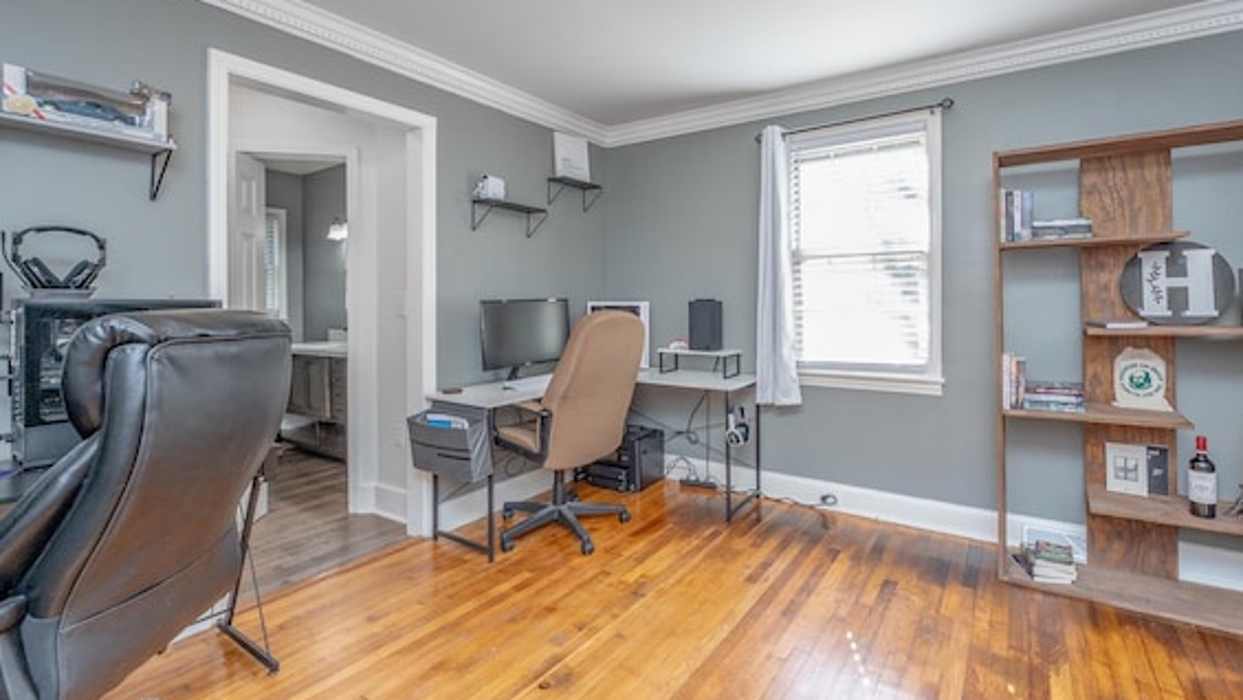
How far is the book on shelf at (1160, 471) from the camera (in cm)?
243.0
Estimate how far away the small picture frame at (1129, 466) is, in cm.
248.4
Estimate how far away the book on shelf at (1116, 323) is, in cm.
242.2
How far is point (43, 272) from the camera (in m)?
1.702
